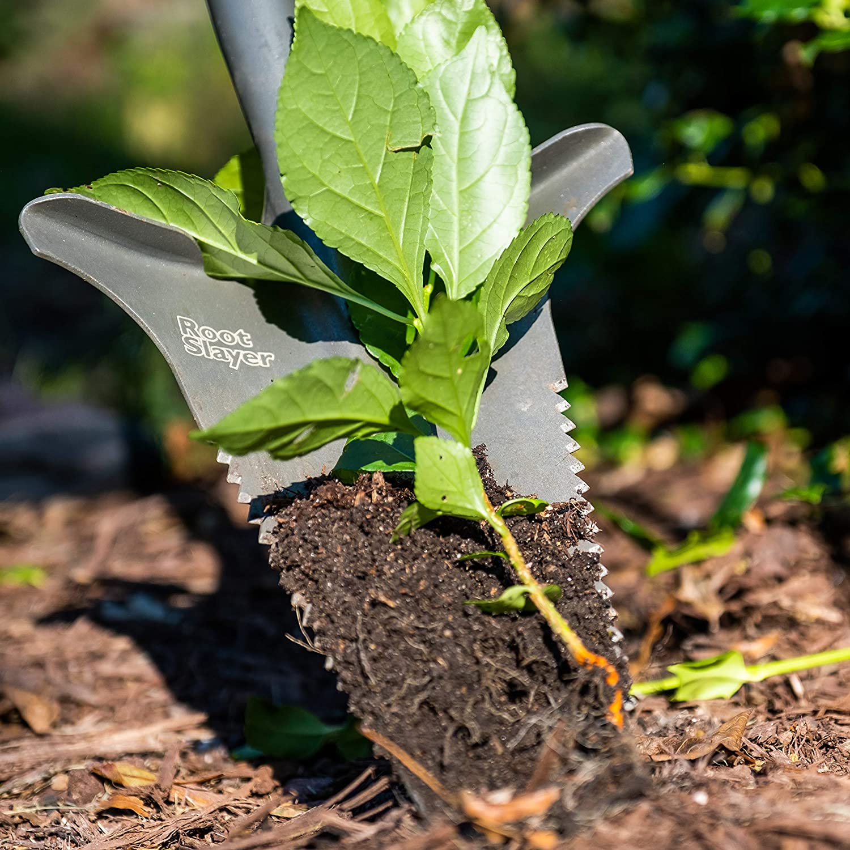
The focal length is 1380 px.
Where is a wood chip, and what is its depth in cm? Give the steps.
Pixel: (695, 742)
Edges: (641, 753), (746, 729)
Apparent size = √((746 - 641)² + (753 - 729)²) = 108 px
Real size ≈ 3.7 cm
Distance = focal length · real size / apparent size = 1380 · 3.7 / 108 = 47.3 cm
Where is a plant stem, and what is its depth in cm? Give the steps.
Pixel: (557, 619)
Edges: (484, 496), (622, 724)
Apparent size = √((622 - 484)² + (724 - 496)²) = 267 px
Real size ≈ 8.3 cm
Distance = focal length · real size / apparent size = 1380 · 8.3 / 267 = 42.9 cm
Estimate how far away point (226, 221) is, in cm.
45.2
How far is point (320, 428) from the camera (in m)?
0.421
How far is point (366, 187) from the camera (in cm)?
44.6
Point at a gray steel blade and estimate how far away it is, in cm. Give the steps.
Pixel: (535, 338)
Edges: (517, 491), (583, 124)
Apparent size = √((583 - 517)² + (491 - 124)²) = 373 px
Real size ≈ 13.4 cm
Distance = focal length · real size / apparent size = 1380 · 13.4 / 373 = 49.6 cm
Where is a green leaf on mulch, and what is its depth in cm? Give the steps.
Pixel: (297, 732)
Edges: (245, 722), (370, 746)
Apparent size = √((370 - 245)² + (746 - 722)²) = 127 px
Real size ≈ 4.9 cm
Distance = focal length · real size / apparent size = 1380 · 4.9 / 127 = 53.2 cm
